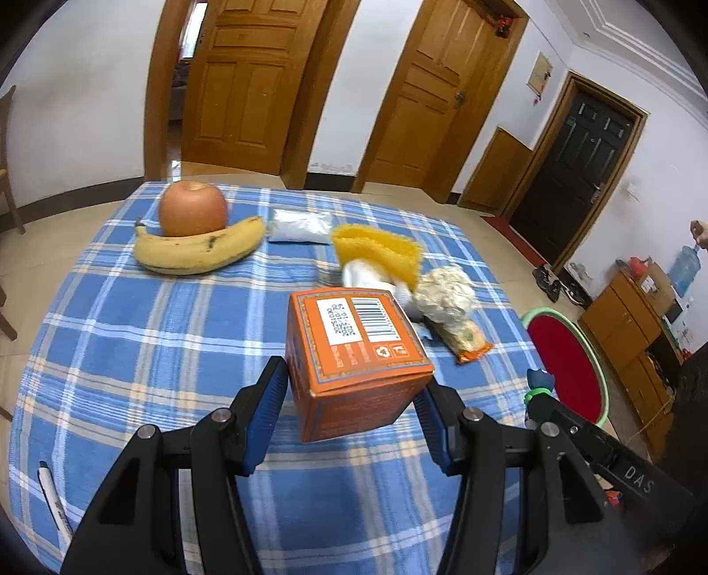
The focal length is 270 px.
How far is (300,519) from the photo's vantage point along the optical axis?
0.116 meters

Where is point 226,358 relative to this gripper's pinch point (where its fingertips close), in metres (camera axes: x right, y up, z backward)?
(-0.089, -0.013, -0.047)

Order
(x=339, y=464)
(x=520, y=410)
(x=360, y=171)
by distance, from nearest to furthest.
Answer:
1. (x=339, y=464)
2. (x=520, y=410)
3. (x=360, y=171)

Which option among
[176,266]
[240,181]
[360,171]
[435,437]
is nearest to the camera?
[435,437]

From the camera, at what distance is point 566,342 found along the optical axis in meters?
0.404

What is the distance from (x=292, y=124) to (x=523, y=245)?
2.341 meters

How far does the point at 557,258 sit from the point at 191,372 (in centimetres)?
298.7

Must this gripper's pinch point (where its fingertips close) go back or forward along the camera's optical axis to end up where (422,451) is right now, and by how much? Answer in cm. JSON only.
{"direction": "forward", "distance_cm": 3.9}

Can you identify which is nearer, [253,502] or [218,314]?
[253,502]

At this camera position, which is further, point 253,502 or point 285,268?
point 285,268

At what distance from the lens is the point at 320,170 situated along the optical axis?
1.569 m

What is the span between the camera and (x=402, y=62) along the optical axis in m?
1.172

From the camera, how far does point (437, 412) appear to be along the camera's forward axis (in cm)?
8.2

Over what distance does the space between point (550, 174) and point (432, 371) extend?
3.132m

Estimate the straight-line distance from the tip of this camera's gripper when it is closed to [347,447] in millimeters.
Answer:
74

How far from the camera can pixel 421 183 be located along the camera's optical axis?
2303mm

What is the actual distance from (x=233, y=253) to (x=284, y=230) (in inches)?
2.68

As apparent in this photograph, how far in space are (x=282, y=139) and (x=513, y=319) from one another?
1677 mm

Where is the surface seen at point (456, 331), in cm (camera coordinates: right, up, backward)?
(9.5, -3.5, -22.8)

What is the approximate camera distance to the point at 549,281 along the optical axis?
174.7 cm

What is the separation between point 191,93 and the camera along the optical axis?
46.61 inches

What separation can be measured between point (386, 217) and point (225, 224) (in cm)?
23.9

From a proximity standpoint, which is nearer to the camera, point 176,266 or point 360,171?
point 176,266

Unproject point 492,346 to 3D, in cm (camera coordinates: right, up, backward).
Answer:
(14.5, -5.5, -24.8)

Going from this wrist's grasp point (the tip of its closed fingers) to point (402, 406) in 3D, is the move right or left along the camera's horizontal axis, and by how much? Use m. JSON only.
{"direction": "right", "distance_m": 0.022}

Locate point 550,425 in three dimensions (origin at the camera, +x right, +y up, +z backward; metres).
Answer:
(0.065, -0.043, -0.062)

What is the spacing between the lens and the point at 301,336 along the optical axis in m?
0.094
